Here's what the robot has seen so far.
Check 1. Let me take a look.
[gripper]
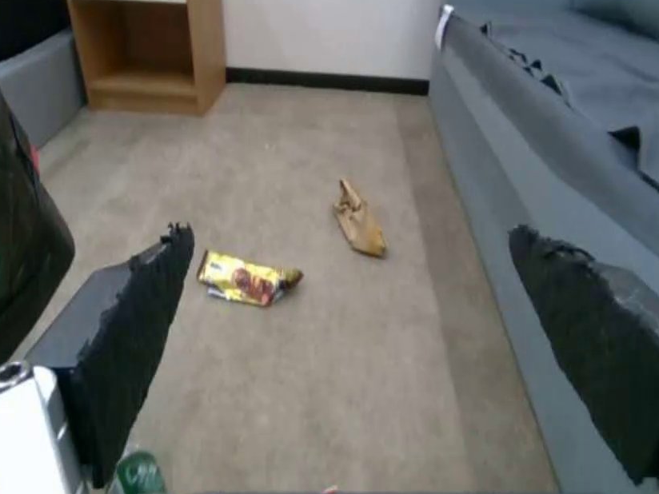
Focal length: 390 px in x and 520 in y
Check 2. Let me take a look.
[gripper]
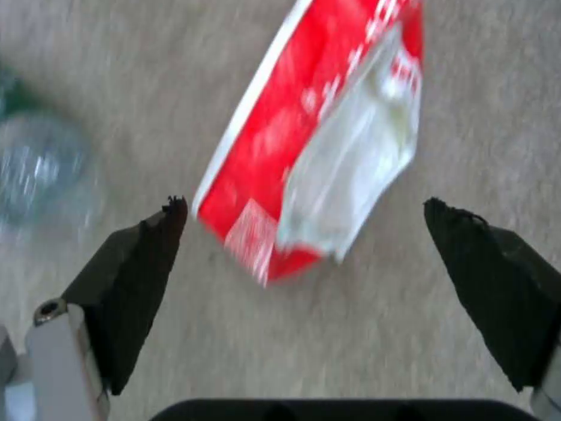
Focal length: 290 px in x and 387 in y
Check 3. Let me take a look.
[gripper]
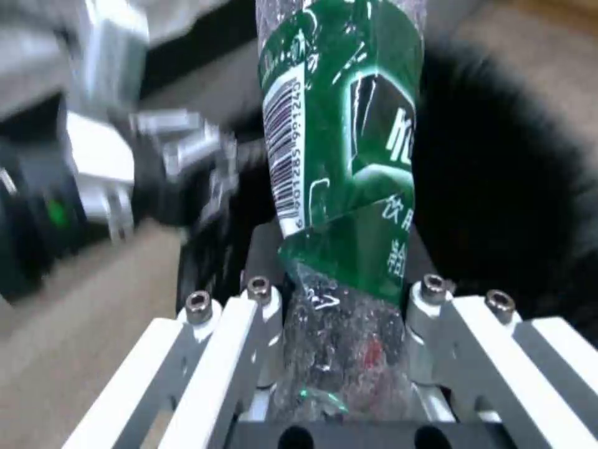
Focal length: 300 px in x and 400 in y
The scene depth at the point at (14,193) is 153mm.
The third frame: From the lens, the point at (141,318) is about 562mm away.
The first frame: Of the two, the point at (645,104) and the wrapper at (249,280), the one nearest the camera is the point at (645,104).
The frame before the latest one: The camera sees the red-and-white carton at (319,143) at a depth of 146mm.
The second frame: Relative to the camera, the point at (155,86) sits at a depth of 196mm.
